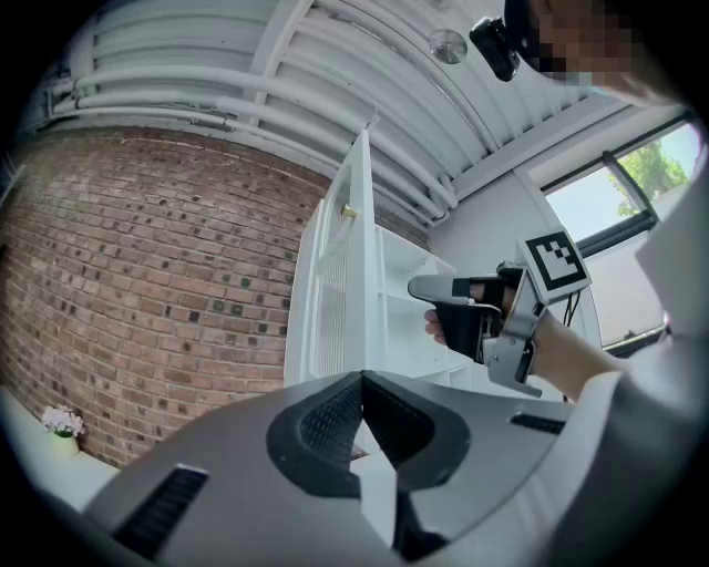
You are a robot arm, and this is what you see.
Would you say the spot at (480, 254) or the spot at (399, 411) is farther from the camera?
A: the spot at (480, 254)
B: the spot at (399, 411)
A
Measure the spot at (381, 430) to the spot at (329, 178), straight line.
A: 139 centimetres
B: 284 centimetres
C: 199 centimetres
A
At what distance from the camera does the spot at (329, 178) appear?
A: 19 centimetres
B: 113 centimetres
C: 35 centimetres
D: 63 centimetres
B
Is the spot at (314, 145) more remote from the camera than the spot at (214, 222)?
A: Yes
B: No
A
